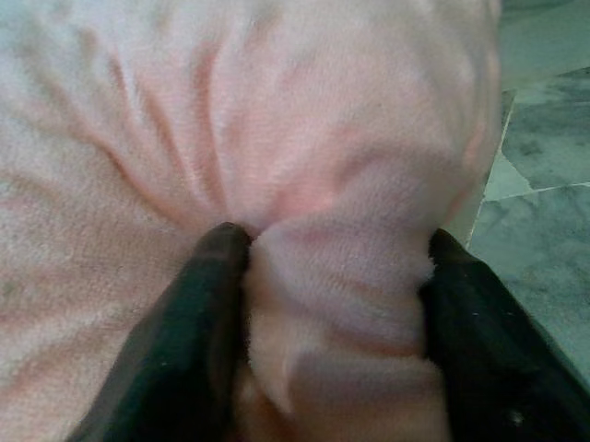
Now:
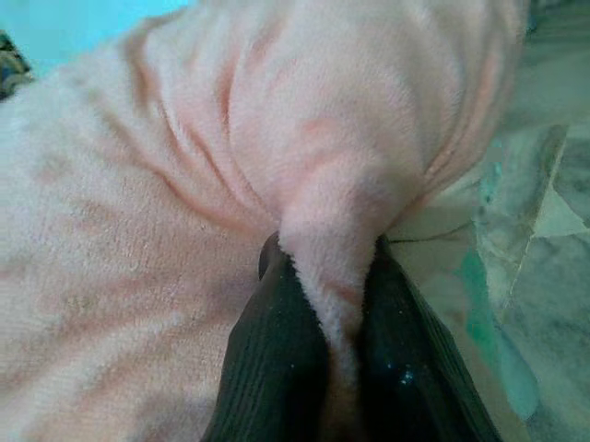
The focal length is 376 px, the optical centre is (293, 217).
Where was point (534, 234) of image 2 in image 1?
[484, 198]
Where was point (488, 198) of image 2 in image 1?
hidden
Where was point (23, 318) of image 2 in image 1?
out of view
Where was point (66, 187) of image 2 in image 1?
out of view
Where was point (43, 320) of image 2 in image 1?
out of view
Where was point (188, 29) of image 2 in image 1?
out of view
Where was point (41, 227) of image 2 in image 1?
out of view
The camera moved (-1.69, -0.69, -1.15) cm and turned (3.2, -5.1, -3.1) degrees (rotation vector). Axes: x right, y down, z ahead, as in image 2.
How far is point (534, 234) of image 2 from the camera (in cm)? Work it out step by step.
Same point in image 1: (484, 198)
Lens distortion: small
With the camera's turn undone = (484, 198) rotated by (-3.2, 5.1, 3.1) degrees = (528, 230)
Shift in x = 528 − 534 = -6 px, too small to triangulate
Depth by eye ≈ 62.7 cm
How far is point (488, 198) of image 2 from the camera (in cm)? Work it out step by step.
Same point in image 1: hidden, so can't triangulate
Depth by eye ≈ 74.4 cm
